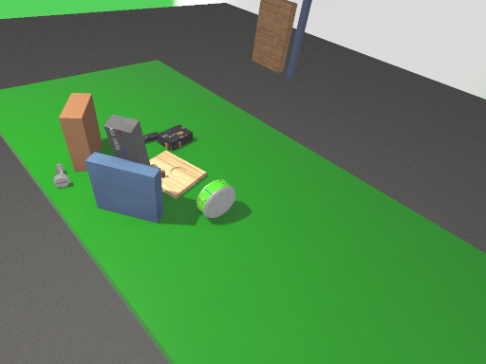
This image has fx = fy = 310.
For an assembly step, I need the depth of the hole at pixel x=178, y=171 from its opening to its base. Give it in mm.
3 millimetres.
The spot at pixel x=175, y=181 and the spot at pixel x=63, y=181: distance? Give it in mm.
243 millimetres.
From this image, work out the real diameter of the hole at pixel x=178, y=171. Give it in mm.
39 millimetres.
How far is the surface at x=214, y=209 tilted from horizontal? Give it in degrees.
90°.
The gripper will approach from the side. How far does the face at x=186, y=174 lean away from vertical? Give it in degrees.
84°.
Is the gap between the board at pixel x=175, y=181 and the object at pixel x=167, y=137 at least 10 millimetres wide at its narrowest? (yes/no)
Yes.
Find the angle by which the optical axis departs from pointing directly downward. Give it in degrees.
49°.
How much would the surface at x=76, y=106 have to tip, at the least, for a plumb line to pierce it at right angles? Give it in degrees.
0°.
